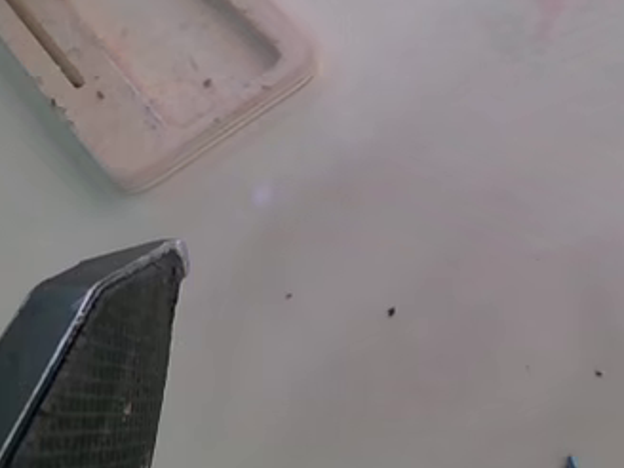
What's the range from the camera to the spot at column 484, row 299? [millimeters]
157

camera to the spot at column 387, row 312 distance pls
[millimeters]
160

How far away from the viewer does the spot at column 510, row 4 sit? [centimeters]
19.5

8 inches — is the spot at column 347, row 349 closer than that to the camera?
yes

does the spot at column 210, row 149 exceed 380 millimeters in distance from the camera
no

